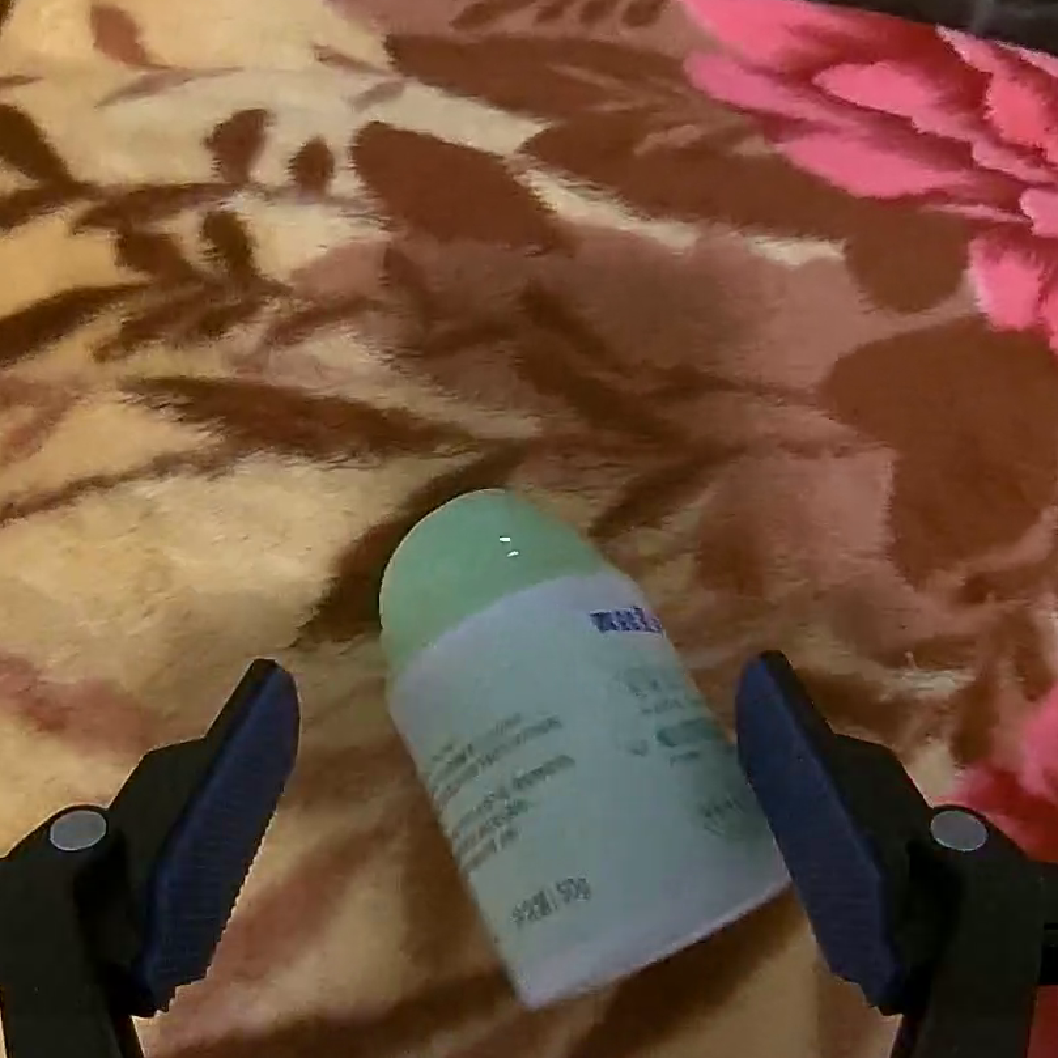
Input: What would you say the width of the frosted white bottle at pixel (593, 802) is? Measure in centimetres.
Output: 4.1 cm.
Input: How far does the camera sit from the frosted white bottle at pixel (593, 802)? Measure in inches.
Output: 3.8 in.
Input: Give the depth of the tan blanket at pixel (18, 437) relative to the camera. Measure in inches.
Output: 6.5 in.
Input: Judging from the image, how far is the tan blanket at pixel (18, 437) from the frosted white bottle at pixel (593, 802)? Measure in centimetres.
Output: 15.6 cm.
